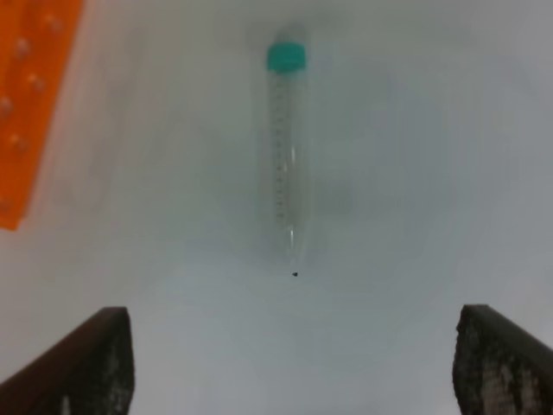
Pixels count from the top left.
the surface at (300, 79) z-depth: 28.6 cm.
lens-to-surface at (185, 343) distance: 28.3 cm.
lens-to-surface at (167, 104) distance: 29.3 cm.
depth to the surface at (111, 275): 29.0 cm.
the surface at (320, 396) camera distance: 27.3 cm.
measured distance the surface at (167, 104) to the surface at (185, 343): 13.1 cm.
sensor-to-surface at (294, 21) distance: 28.9 cm.
